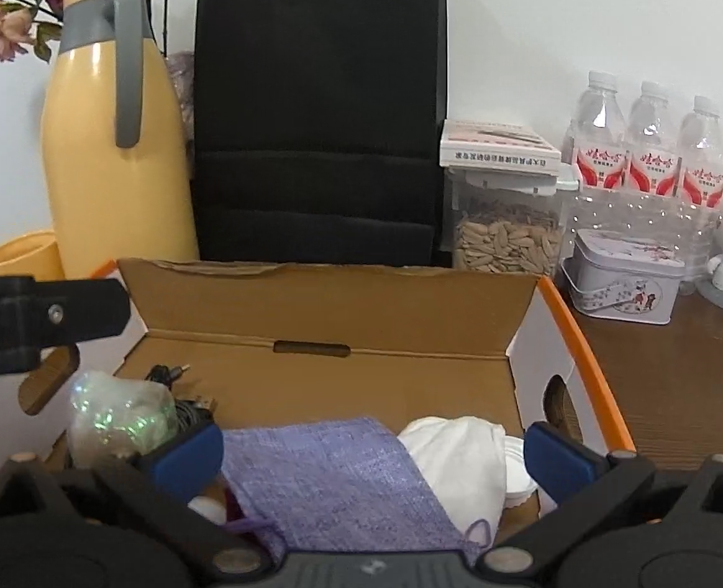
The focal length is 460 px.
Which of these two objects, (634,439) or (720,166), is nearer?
(634,439)

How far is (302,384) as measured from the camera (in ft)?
1.028

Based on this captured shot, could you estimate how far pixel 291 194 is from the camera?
0.451 meters

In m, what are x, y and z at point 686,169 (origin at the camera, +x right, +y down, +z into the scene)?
(0.345, -0.138, 0.392)

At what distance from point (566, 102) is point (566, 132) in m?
0.034

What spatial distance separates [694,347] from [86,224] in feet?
1.816

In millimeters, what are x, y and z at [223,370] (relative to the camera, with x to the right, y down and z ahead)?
(-101, 55, 325)

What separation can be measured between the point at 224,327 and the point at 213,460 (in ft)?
0.797

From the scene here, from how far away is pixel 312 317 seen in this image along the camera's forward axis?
0.338 metres

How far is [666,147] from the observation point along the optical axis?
0.401m

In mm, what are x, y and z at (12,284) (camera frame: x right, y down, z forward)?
(-81, -3, 85)

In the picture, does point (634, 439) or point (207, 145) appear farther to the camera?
point (207, 145)

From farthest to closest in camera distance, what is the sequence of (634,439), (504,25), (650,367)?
1. (504,25)
2. (650,367)
3. (634,439)

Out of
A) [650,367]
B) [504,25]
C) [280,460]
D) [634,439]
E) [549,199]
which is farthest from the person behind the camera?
[504,25]

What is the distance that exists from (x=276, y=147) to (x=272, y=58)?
90 mm

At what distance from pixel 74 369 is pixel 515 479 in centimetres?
28.9

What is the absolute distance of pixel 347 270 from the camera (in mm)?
316

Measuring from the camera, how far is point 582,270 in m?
0.396

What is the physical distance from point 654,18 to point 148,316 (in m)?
0.597

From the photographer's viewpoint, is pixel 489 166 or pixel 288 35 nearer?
pixel 489 166

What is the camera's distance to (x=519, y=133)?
0.413 m

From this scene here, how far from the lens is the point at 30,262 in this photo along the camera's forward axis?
0.355 metres

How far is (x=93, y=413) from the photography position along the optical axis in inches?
7.73
